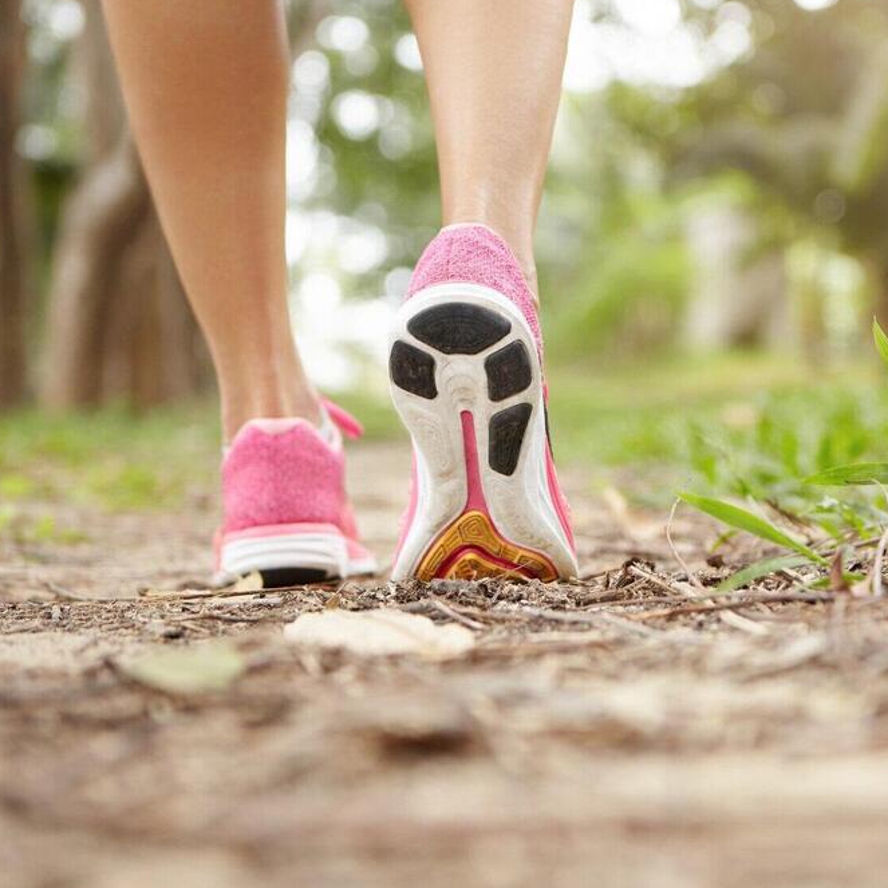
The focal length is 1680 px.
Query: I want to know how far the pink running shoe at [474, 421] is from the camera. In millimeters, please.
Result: The depth is 877 mm.
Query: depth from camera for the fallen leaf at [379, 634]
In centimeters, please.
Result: That's 72.2 cm.
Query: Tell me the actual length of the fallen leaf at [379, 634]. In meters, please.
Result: 0.083 m.
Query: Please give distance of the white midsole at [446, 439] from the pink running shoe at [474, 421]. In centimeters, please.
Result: 1.8 cm or so.
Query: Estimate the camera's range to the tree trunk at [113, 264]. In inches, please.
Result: Estimated at 157.2 in.
